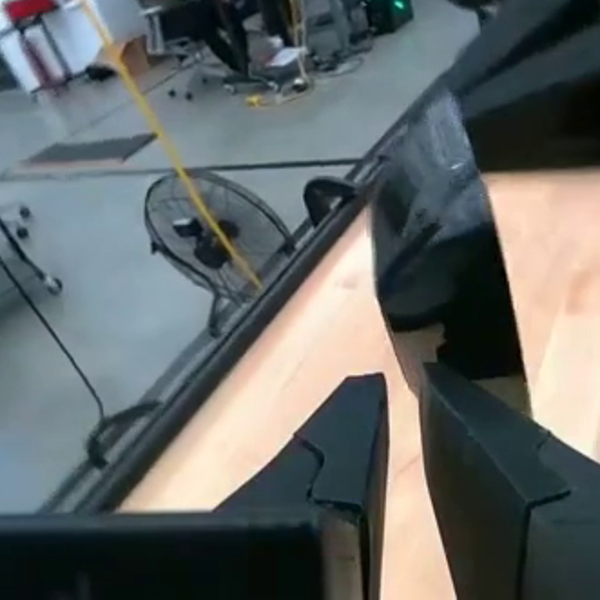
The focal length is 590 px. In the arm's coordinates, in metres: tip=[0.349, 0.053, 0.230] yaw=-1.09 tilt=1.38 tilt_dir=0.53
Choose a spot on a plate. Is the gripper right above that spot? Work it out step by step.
Plate: at (445, 274)
Where the gripper would land: below the picture
Error right in the picture ≈ 0.014 m
Error up in the picture ≈ 0.012 m
Picture right, in the arm's axes = (cos(yaw), sin(yaw)) = (cos(-1.09), sin(-1.09)) = (0.462, -0.887)
Picture up, in the arm's axes = (-sin(yaw), cos(yaw)) = (0.887, 0.462)
Move = error right × picture right + error up × picture up = 0.014 × (0.462, -0.887) + 0.012 × (0.887, 0.462) = (0.017, -0.007) m
New position = tip + move = (0.349, 0.053) + (0.017, -0.007) = (0.366, 0.046) m
Length of the move = √(0.017² + (-0.007)²) = 0.018 m
Lined up (within 0.02 m)? 0.018 < 0.02, so yes
